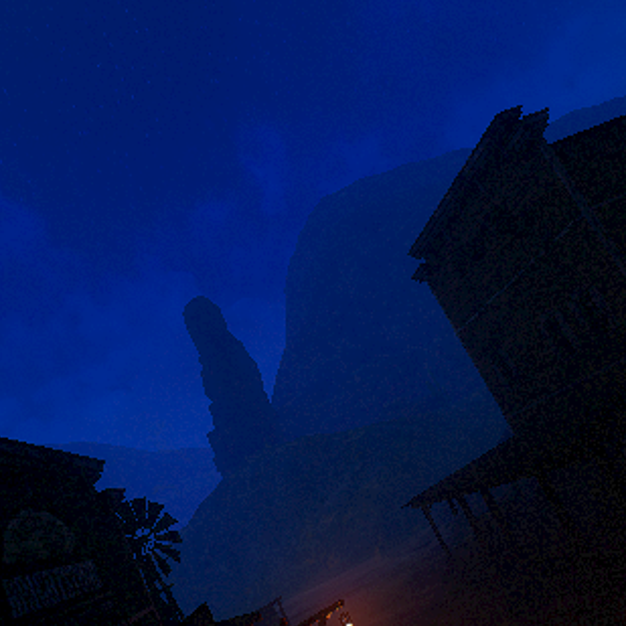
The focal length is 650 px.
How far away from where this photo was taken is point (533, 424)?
24.3 metres

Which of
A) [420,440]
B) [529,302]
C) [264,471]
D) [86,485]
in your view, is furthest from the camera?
[264,471]

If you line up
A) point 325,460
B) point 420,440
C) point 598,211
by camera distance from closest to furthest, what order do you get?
point 598,211
point 420,440
point 325,460

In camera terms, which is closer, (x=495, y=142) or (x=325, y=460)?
(x=495, y=142)

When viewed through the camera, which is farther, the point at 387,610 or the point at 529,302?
the point at 387,610

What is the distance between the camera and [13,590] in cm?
1005

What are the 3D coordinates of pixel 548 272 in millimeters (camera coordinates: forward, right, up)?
(20286, 7391, 1223)

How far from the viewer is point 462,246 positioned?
2418cm

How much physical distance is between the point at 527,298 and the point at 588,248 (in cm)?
374

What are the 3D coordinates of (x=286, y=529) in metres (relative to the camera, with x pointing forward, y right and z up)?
(62.50, -2.51, -21.29)

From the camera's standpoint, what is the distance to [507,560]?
852 inches

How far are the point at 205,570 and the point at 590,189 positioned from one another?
219ft

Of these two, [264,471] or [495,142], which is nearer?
[495,142]

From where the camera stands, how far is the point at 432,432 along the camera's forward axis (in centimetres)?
6382

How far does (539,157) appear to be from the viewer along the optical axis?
18743 mm

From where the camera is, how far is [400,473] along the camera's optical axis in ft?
193

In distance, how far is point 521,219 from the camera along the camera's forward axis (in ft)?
67.4

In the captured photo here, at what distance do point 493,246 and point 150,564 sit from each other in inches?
615

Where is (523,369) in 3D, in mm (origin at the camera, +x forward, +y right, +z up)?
(23536, 7734, -2128)

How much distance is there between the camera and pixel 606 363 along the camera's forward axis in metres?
19.4

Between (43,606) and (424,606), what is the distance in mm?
18377

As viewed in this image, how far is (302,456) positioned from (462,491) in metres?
49.7

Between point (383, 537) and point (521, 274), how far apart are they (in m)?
38.5
